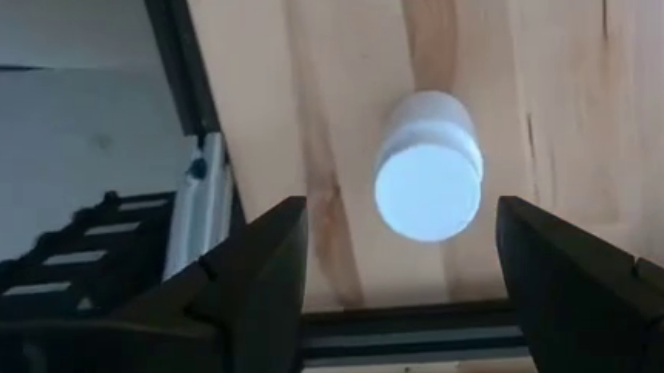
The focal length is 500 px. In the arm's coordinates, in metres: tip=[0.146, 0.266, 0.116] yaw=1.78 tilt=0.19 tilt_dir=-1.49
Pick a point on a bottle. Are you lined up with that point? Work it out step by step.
Bottle: pixel (429, 165)
Going straight down, the gripper lands at: (431, 135)
Gap right in the image ~ 0.000 m
Gap up in the image ~ -0.008 m
Image right, in the arm's axes = (cos(yaw), sin(yaw)) = (cos(1.78), sin(1.78)) = (-0.208, 0.978)
Image up, in the arm's axes = (-sin(yaw), cos(yaw)) = (-0.978, -0.208)
Move = gap right * image right + gap up * image up = 0.000 * (-0.208, 0.978) + (-0.008) * (-0.978, -0.208) = (0.008, 0.002) m
Target = tip + move = (0.146, 0.266) + (0.008, 0.002) = (0.154, 0.268) m
Length of the move = sqrt(0.008**2 + 0.002**2) = 0.008 m
Lined up (within 0.02 m)? 0.008 < 0.02, so yes
